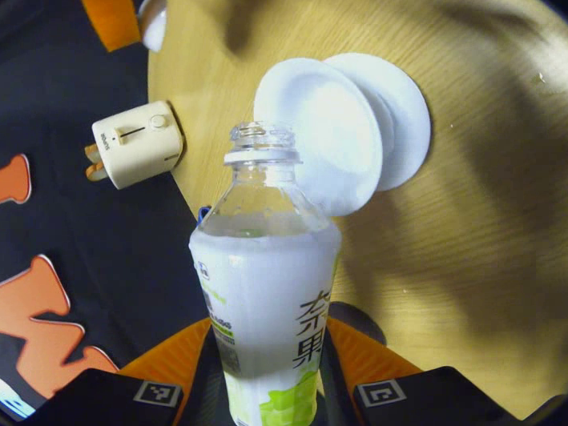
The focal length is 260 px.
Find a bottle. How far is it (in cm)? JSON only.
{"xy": [264, 240], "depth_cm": 7.9}
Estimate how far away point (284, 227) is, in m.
0.083
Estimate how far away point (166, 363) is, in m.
0.081
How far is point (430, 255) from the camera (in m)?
0.137
